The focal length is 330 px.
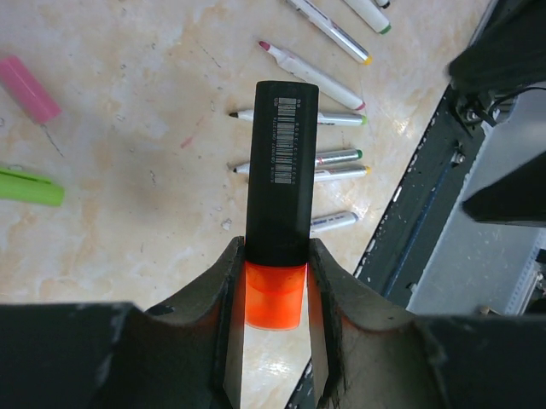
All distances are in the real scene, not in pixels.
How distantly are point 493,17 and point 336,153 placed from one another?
29.7cm

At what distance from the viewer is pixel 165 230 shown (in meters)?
0.223

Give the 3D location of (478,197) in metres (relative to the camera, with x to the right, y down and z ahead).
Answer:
(0.099, -0.004, 0.163)

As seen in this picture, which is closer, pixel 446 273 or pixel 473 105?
pixel 473 105

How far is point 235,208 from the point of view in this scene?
0.251 m

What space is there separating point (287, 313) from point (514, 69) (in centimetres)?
11.9

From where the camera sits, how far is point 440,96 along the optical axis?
37.6 centimetres

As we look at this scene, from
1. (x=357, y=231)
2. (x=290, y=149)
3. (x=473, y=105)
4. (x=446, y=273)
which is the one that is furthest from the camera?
(x=446, y=273)

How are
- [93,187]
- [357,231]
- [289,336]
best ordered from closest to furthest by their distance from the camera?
[93,187]
[289,336]
[357,231]

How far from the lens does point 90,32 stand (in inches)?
6.91

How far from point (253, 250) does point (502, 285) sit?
647 millimetres

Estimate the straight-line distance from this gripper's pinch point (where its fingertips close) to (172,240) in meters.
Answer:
0.107

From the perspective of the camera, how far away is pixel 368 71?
11.87 inches

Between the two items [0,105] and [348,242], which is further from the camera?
[348,242]

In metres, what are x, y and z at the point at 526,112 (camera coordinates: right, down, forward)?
(0.392, -0.145, 0.518)

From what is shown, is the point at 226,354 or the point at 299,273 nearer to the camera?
the point at 226,354

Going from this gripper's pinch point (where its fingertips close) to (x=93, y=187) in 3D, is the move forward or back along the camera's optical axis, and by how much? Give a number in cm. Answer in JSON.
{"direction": "forward", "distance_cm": 4.3}

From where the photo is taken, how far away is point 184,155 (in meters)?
0.220

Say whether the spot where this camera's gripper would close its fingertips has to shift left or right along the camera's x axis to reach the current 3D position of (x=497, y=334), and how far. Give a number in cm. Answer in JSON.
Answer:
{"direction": "right", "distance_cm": 2.1}

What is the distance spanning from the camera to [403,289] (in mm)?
407

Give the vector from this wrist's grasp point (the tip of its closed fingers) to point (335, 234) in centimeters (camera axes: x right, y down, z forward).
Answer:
(5.5, 1.0, 17.3)

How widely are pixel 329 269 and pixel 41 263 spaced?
16.9cm

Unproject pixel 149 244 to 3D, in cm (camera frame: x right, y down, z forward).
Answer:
(-8.4, 2.6, 21.9)

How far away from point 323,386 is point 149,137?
17.5 cm

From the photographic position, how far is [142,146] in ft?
0.666

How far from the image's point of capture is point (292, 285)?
0.142 metres

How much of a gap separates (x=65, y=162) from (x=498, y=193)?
225 millimetres
